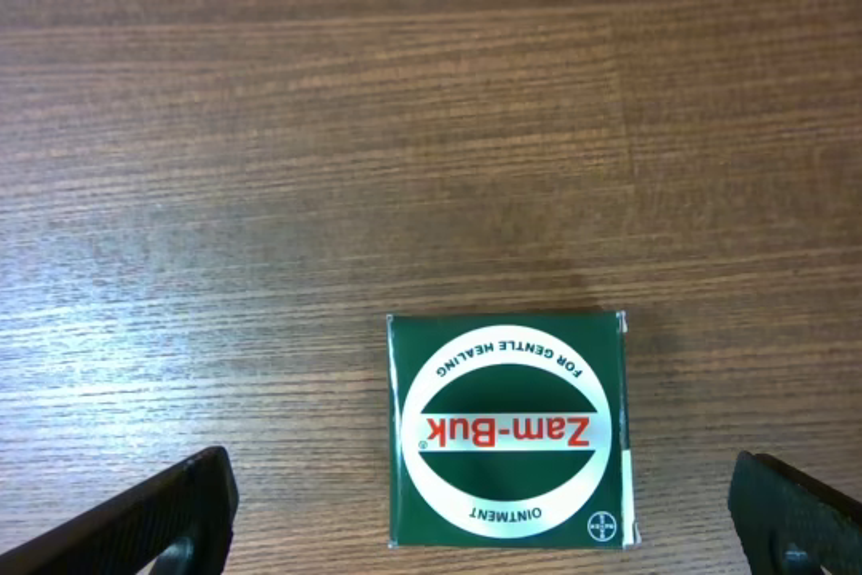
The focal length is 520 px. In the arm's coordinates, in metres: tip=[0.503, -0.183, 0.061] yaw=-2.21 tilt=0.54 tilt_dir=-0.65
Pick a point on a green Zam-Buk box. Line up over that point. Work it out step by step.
Green Zam-Buk box: pixel (510, 432)
Spot straight below the gripper: (495, 430)
Gap right in the image: about 0.004 m
Gap up in the image: about 0.000 m
Image right, in the arm's axes = (cos(yaw), sin(yaw)) = (cos(-2.21), sin(-2.21)) = (-0.597, -0.803)
Image up, in the arm's axes = (-sin(yaw), cos(yaw)) = (0.803, -0.597)
Move = gap right * image right + gap up * image up = 0.004 * (-0.597, -0.803) + 0.000 * (0.803, -0.597) = (-0.002, -0.003) m
Goal = tip + move = (0.503, -0.183) + (-0.002, -0.003) = (0.501, -0.186) m
Distance to move = sqrt((-0.002)^2 + (-0.003)^2) = 0.004 m
Lined up before moving (within 0.02 m)? 0.004 < 0.02, so yes
